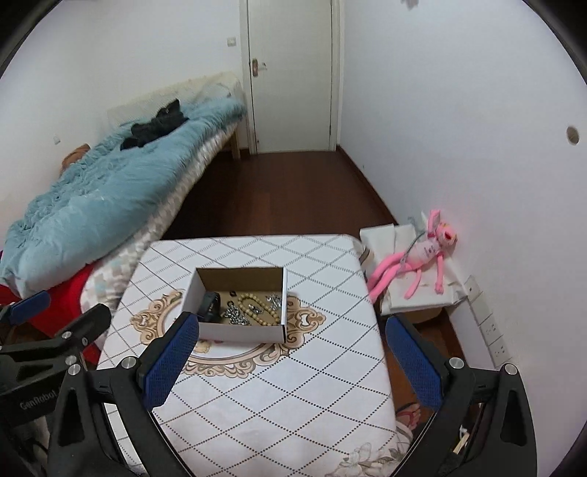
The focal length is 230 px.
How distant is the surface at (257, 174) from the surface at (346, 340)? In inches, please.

68.0 in

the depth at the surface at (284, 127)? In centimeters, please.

206.5 cm

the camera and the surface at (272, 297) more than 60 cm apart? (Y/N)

N

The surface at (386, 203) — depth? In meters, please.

1.331 m

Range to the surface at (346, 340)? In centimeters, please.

36.9 cm

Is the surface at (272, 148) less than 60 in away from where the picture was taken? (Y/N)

N

